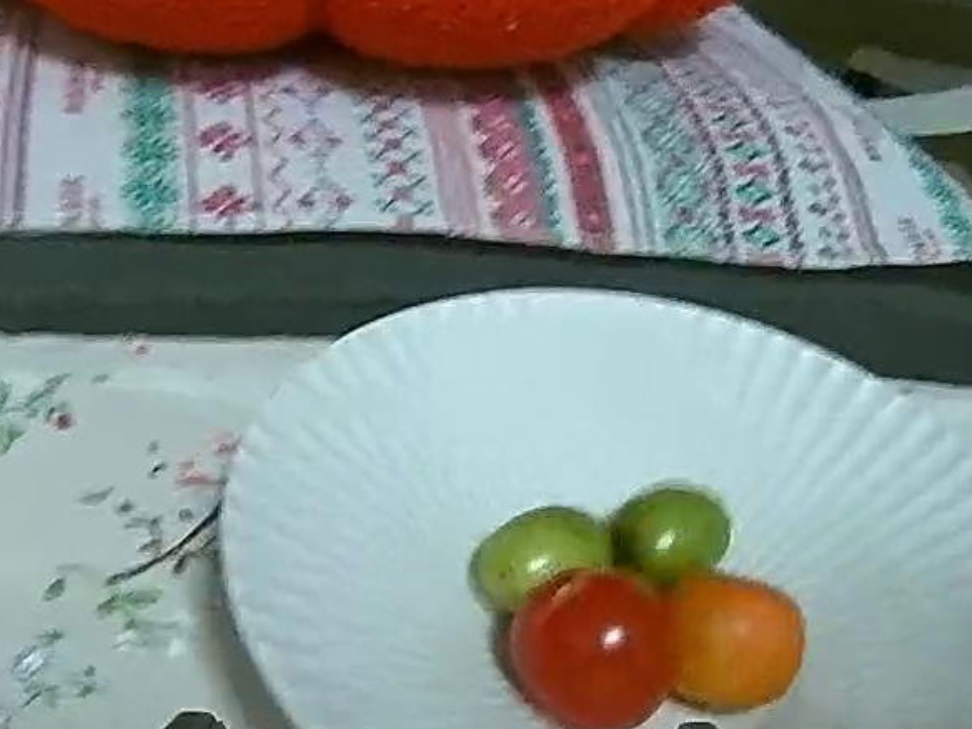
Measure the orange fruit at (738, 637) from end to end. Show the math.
True size ≈ 3.3 cm
Endpoints: (738, 576), (738, 713)
Apparent size = 713 − 576 = 137 px
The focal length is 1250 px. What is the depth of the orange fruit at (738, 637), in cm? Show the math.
Depth = focal length × true size / apparent size = 1250 × 3.3 / 137 = 30.1 cm
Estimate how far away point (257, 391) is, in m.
0.362
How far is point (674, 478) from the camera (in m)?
0.350
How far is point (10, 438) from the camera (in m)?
0.331
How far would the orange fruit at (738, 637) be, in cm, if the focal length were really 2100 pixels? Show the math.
Depth = focal length × true size / apparent size = 2100 × 3.3 / 137 = 50.6 cm
